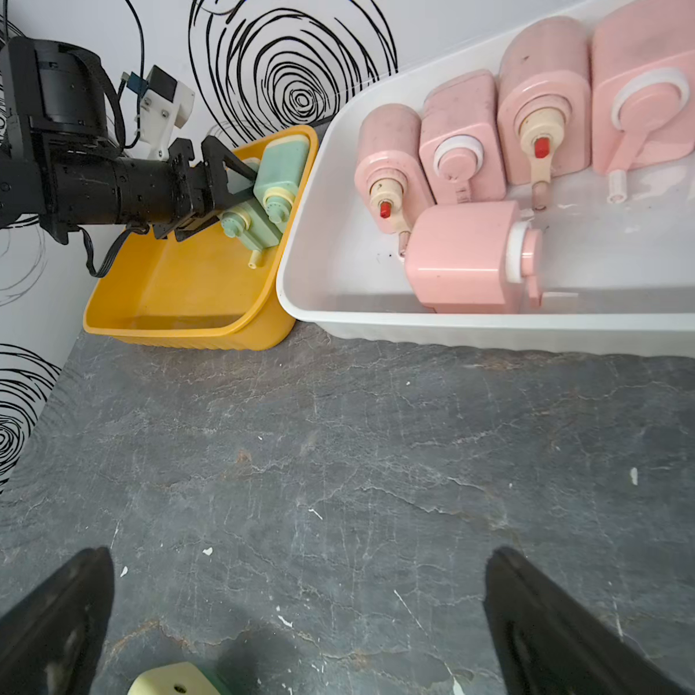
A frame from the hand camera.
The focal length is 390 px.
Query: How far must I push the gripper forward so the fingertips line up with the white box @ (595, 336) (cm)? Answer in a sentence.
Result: Projected onto the approach axis, the distance from the fingertips to the white box @ (595, 336) comes to 12.3 cm.
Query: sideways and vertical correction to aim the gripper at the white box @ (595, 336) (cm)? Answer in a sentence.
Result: The in-plane displacement between the gripper axis and the white box @ (595, 336) amounts to 15.6 cm to the right and 0.1 cm up.
